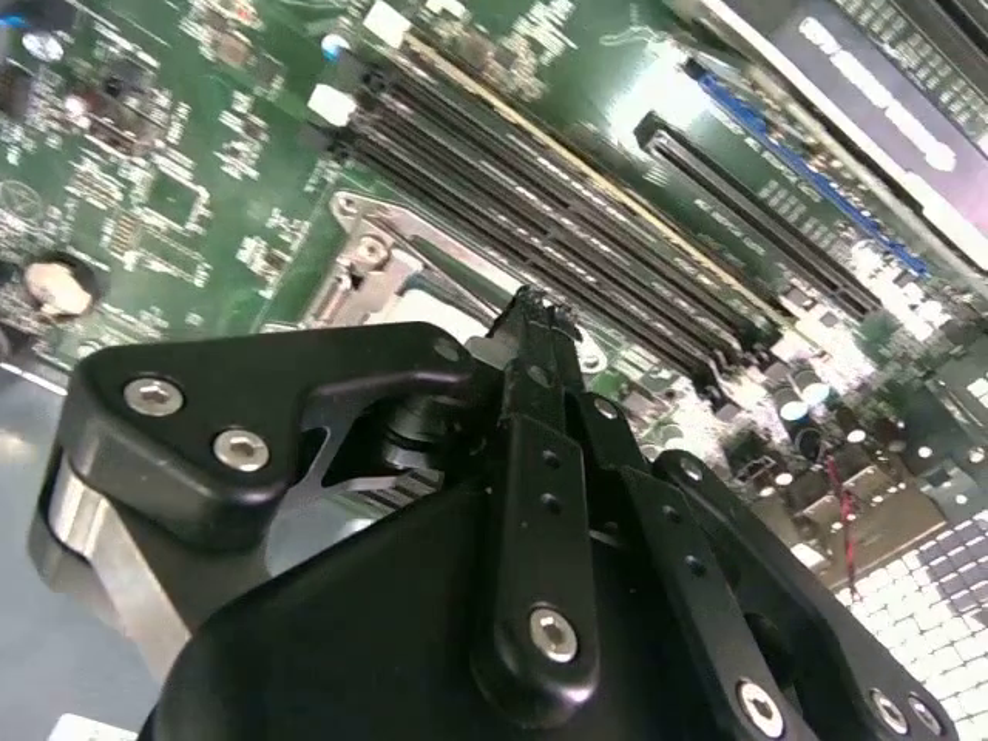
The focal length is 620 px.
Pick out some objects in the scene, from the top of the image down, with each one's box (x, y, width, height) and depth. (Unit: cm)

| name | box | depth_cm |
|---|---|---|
| green motherboard | [0, 0, 985, 448] | 17.6 |
| red wire | [826, 455, 32, 146] | 22.0 |

